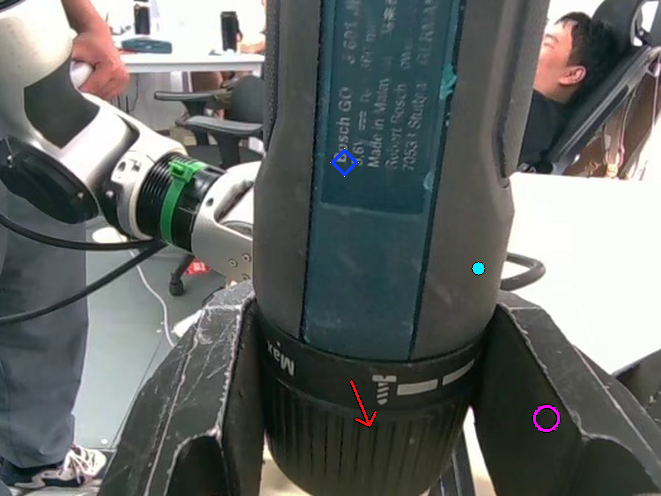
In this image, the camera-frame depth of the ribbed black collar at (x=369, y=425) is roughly 2.9 inches.
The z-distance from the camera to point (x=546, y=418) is 2.4 inches.
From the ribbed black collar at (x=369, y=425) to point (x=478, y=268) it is 1.1 inches.
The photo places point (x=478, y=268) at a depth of 2.6 inches.
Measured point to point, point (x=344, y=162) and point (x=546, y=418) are 1.6 inches apart.
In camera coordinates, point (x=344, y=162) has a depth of 2.4 inches.
